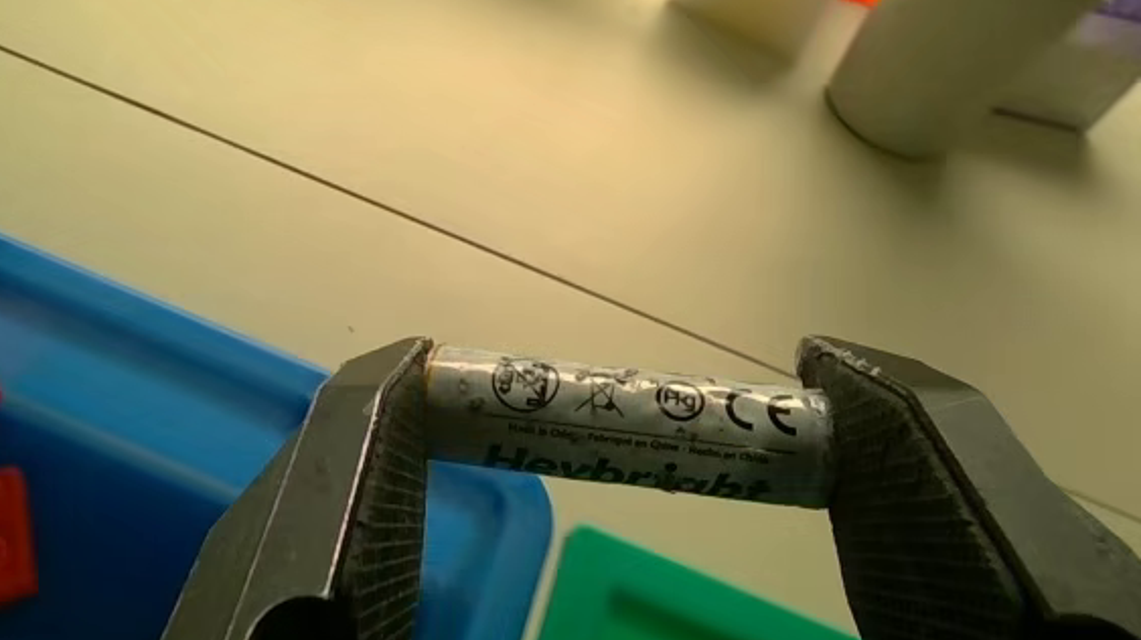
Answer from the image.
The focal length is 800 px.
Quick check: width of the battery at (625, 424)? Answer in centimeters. about 1.3 centimeters
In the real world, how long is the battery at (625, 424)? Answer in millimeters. about 45 millimeters
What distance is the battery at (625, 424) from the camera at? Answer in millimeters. about 90 millimeters
